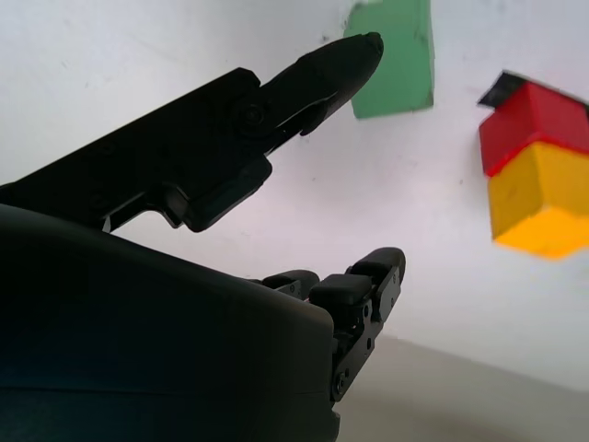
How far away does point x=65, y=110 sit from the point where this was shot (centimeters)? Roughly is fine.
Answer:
Its depth is about 37cm.
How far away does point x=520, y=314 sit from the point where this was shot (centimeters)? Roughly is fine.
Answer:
Its depth is about 55cm.
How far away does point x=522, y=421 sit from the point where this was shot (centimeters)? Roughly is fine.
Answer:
Its depth is about 82cm.
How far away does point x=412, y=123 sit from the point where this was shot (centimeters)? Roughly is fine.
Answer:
Its depth is about 29cm.
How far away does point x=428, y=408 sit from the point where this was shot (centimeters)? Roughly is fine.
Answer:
Its depth is about 80cm.
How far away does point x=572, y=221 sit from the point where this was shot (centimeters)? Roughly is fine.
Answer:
Its depth is about 20cm.
